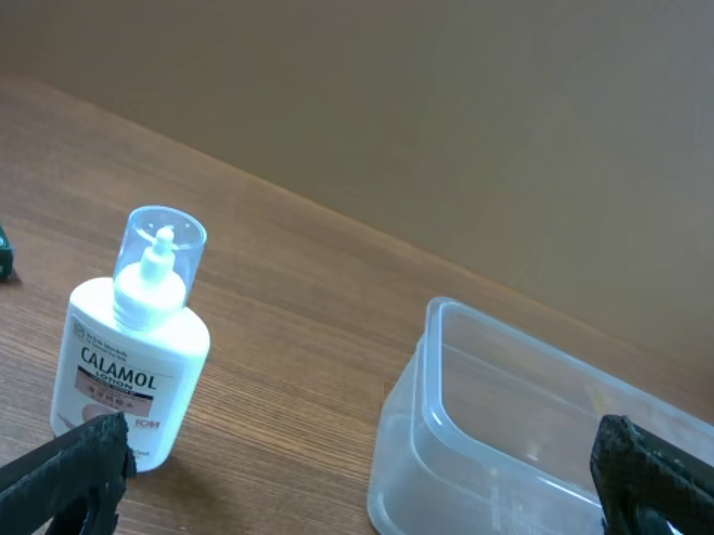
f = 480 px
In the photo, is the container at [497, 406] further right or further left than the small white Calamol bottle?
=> right
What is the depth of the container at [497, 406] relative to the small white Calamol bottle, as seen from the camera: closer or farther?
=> farther
